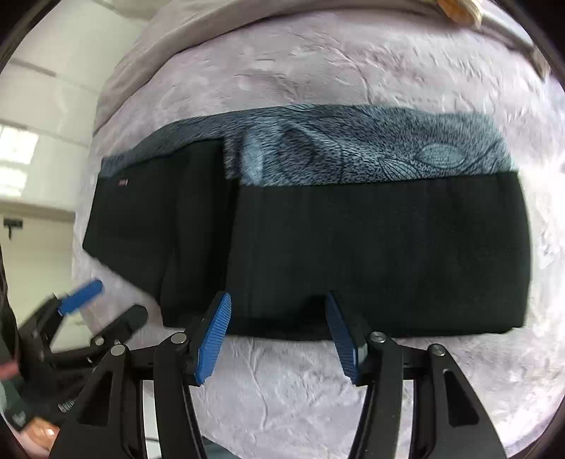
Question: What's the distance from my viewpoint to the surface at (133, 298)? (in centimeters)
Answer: 19.5 centimeters

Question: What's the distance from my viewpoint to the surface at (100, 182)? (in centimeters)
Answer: 24.8 centimeters

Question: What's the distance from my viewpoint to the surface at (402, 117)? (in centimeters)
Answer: 10.6 centimeters

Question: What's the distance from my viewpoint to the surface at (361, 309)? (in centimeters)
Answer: 11.2 centimeters

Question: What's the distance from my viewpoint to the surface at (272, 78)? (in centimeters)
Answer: 15.5 centimeters

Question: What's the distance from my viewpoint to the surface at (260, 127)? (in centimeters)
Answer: 13.5 centimeters

